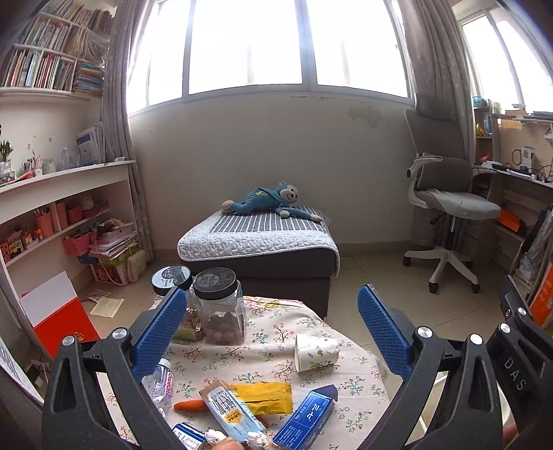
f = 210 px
Query: what is distance of the spot at pixel (308,128) to the camera
(Unit: millimetres)
Result: ~1136 mm
Query: Find the depth of the tipped paper cup at (316,352). (Unit: millimetres)
Result: ~348 mm
Query: What's the distance to the spot at pixel (345,65) from the camera position (millimetres)?
Result: ~1014 mm
Query: Range to the spot at pixel (394,284) (millimetres)?
Result: ~1006 mm
Query: distance from camera to the spot at pixel (131,85) (millimetres)?
Result: ~1014 mm
Query: Is it the spot at pixel (422,261) or the spot at pixel (255,334) that's farther from the camera?
Result: the spot at pixel (422,261)
Query: Looking at this photo, what's the depth of the spot at pixel (417,261) (millimetres)?
Result: ~1190 mm
Query: Taking depth into account, what's the distance between the tipped paper cup at (316,352) and the spot at pixel (394,284) (millimetres)?
Result: ~886 mm
